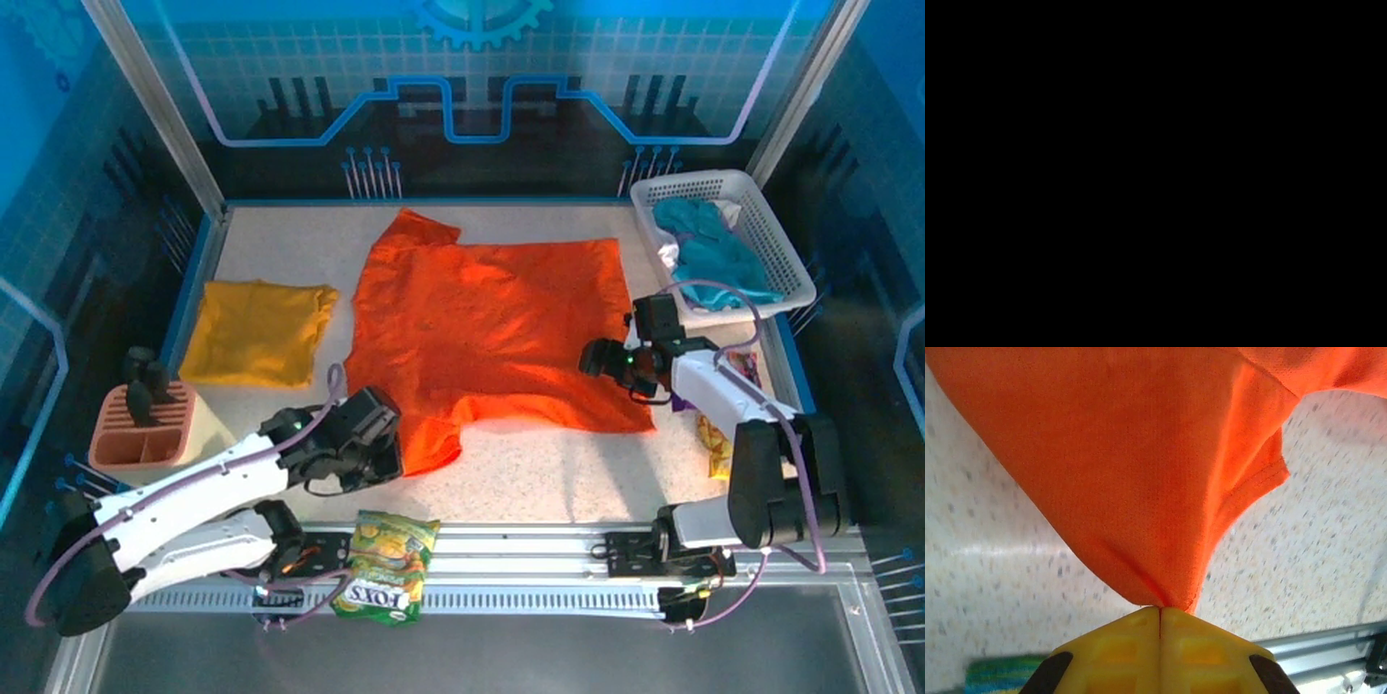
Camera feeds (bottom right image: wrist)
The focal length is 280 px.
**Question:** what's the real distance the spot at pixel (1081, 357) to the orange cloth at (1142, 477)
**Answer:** 6.1 cm

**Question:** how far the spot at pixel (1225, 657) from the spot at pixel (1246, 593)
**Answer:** 16.6 cm

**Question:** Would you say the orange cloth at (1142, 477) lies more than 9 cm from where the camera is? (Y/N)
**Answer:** Y

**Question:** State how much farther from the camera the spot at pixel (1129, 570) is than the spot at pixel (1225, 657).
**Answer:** 6.2 cm

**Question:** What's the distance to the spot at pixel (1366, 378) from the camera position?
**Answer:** 18.1 cm

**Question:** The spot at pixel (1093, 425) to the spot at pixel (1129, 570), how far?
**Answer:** 7.0 cm

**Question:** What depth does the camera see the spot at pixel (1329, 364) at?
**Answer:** 16.8 cm

